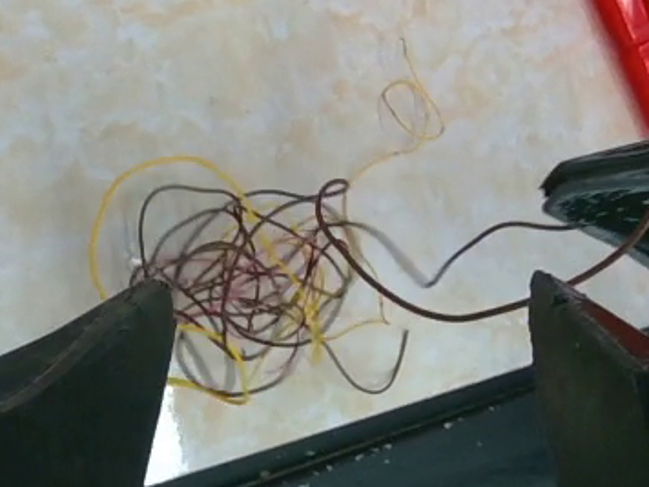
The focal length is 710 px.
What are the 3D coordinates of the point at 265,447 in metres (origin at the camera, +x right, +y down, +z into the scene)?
(-0.032, 0.112, 0.400)

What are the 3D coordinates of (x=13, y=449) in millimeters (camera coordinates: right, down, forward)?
(-35, 23, 82)

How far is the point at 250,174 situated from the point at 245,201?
0.66 inches

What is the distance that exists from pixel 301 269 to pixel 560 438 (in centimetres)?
30.9

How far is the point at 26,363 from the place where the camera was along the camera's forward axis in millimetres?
98

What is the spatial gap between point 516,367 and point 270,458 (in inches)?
8.65

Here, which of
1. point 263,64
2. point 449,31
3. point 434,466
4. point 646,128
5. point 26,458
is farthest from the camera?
point 646,128

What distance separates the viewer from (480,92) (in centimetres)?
55.0

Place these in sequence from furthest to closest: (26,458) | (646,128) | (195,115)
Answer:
(646,128), (195,115), (26,458)

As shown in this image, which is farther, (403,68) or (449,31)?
(449,31)

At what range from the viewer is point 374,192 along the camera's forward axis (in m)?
0.470

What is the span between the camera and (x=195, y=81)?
40.0 cm

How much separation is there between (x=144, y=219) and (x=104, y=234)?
23 millimetres

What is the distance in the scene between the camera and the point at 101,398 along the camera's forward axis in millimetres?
109

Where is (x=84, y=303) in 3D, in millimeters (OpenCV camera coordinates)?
(-116, 29, 350)

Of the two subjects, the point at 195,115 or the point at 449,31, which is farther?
the point at 449,31

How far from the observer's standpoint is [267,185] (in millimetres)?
420

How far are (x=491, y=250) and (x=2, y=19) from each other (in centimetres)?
36.0

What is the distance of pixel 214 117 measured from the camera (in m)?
0.404

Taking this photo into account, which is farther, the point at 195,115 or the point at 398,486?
the point at 398,486

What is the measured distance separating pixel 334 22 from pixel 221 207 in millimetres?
156

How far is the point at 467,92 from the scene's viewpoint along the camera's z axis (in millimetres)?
540

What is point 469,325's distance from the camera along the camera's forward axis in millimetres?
509
